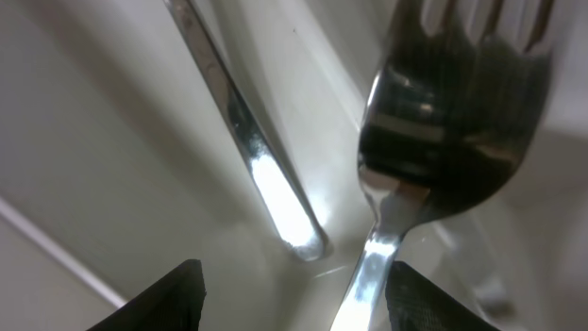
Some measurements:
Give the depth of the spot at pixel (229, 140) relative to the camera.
About 11.5 cm
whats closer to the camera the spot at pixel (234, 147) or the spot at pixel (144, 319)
The spot at pixel (144, 319)
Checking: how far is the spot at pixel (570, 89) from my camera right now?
About 8.8 cm
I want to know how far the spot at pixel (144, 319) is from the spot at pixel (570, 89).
About 12.4 cm
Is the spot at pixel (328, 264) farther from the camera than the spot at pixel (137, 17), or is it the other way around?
The spot at pixel (328, 264)
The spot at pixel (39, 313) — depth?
About 15.5 cm
